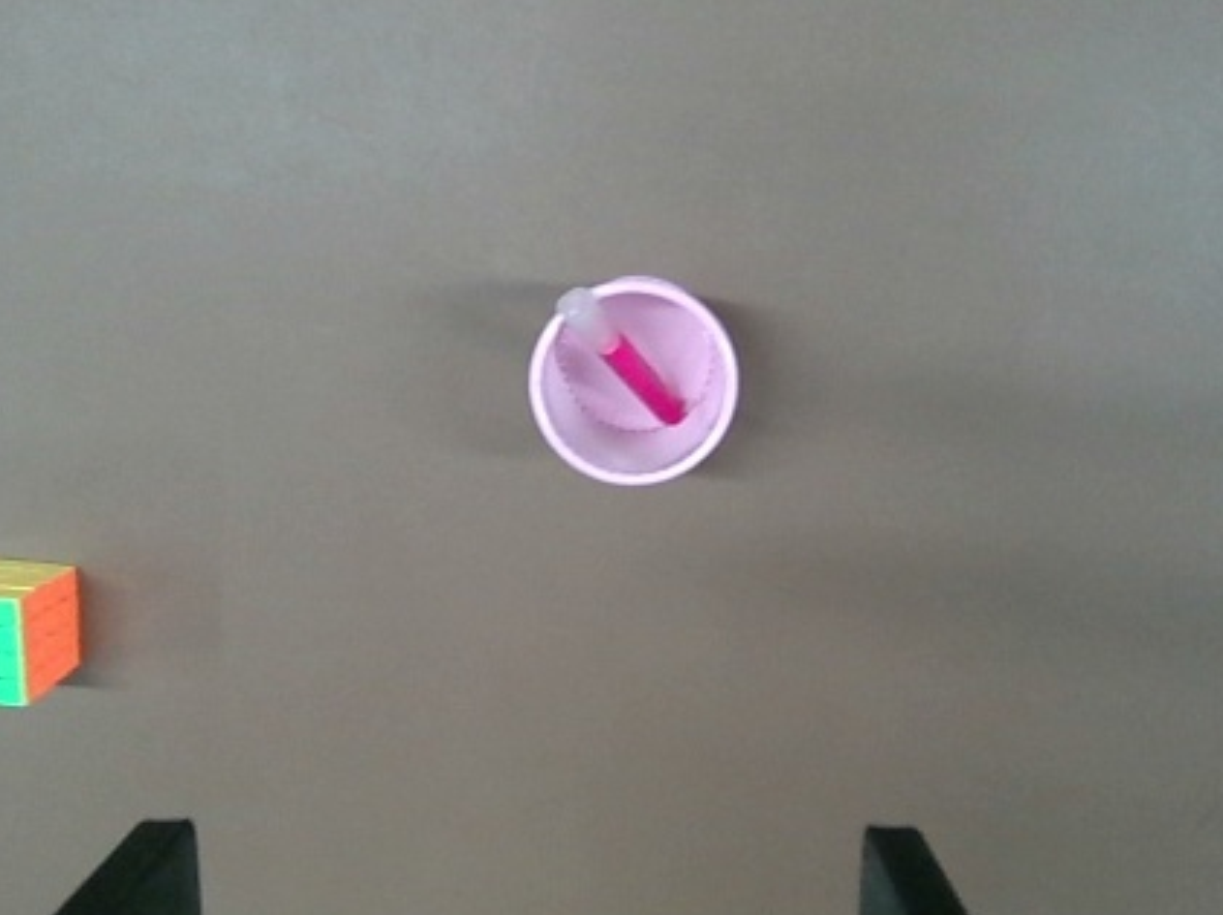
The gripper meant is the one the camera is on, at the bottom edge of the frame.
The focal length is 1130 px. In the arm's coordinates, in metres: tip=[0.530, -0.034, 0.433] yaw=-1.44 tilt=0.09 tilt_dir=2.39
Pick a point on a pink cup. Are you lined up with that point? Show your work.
Pink cup: at (646, 457)
Where the gripper would land: (641, 466)
Gap right in the picture ~ 0.005 m
Gap up in the picture ~ 0.012 m
Picture right, in the arm's axes = (cos(yaw), sin(yaw)) = (cos(-1.44), sin(-1.44)) = (0.130, -0.991)
Picture up, in the arm's axes = (-sin(yaw), cos(yaw)) = (0.991, 0.130)
Move = gap right * picture right + gap up * picture up = 0.005 * (0.130, -0.991) + 0.012 * (0.991, 0.130) = (0.013, -0.003) m
Target = tip + move = (0.530, -0.034) + (0.013, -0.003) = (0.543, -0.037) m
Length of the move = sqrt(0.013**2 + (-0.003)**2) = 0.013 m
Lined up (within 0.02 m)? 0.013 < 0.02, so yes
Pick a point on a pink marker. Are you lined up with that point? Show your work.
Pink marker: at (582, 312)
Where the gripper would land: (641, 466)
Gap right in the picture ~ -0.019 m
Gap up in the picture ~ 0.082 m
Picture right, in the arm's axes = (cos(yaw), sin(yaw)) = (cos(-1.44), sin(-1.44)) = (0.130, -0.991)
Picture up, in the arm's axes = (-sin(yaw), cos(yaw)) = (0.991, 0.130)
Move = gap right * picture right + gap up * picture up = -0.019 * (0.130, -0.991) + 0.082 * (0.991, 0.130) = (0.079, 0.029) m
Target = tip + move = (0.530, -0.034) + (0.079, 0.029) = (0.609, -0.005) m
Length of the move = sqrt(0.079**2 + 0.029**2) = 0.084 m
Lined up (within 0.02 m)? 0.084 >= 0.02, so no
